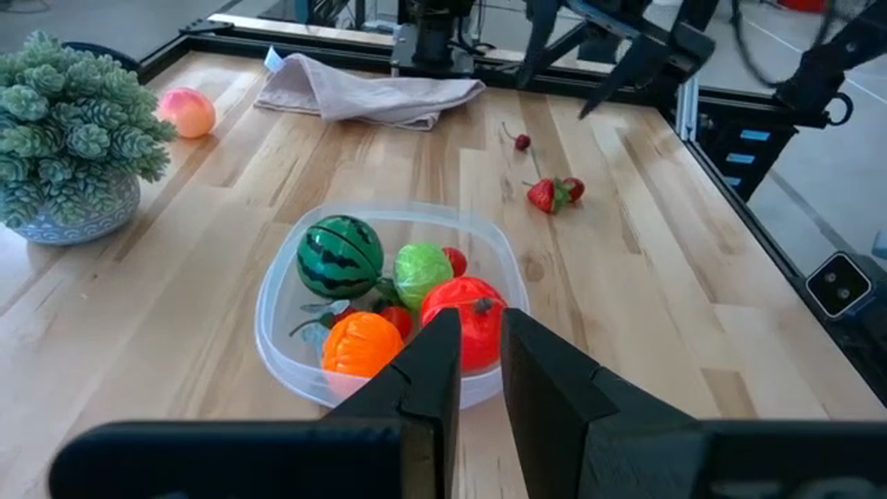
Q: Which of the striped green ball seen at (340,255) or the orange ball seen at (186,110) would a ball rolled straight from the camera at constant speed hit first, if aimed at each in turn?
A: the striped green ball
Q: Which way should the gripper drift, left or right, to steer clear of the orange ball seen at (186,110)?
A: right
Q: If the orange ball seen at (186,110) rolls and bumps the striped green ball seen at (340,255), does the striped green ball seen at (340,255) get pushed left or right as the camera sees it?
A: right
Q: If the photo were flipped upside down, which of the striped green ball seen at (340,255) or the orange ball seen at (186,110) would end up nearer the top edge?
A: the striped green ball
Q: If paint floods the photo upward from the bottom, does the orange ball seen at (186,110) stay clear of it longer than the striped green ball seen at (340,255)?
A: yes
